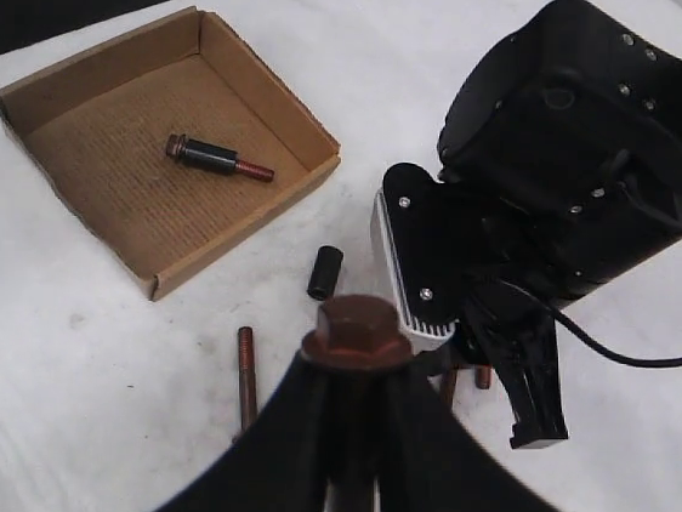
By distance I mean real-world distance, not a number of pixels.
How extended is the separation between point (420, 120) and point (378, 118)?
0.039 m

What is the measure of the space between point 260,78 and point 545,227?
0.830ft

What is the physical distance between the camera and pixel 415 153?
0.483m

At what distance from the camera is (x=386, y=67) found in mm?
513

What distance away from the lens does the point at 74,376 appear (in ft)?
1.123

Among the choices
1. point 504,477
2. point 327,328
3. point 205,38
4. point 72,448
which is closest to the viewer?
point 504,477

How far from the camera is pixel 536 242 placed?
0.266 metres

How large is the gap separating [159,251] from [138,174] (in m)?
0.059

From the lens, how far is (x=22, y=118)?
1.232ft

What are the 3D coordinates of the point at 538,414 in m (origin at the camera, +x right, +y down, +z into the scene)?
(0.090, 0.072, 0.279)

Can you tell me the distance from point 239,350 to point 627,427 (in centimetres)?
28.2

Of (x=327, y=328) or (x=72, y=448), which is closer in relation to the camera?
(x=327, y=328)

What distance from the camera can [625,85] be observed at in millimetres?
207

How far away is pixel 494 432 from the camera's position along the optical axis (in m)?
0.405

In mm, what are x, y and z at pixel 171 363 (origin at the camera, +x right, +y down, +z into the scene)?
(-100, 63, 360)

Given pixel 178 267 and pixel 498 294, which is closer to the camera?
pixel 498 294

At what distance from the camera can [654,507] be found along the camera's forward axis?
41.7 cm

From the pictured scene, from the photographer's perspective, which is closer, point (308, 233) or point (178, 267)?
point (178, 267)

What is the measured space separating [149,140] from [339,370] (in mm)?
355

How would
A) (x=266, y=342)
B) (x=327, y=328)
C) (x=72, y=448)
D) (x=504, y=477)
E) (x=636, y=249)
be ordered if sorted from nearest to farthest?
(x=504, y=477)
(x=327, y=328)
(x=636, y=249)
(x=72, y=448)
(x=266, y=342)

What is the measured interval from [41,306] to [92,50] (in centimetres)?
16.5

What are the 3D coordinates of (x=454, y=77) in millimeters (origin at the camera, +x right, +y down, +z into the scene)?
(102, -162, 532)

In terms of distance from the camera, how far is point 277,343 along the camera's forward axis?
38.4 cm
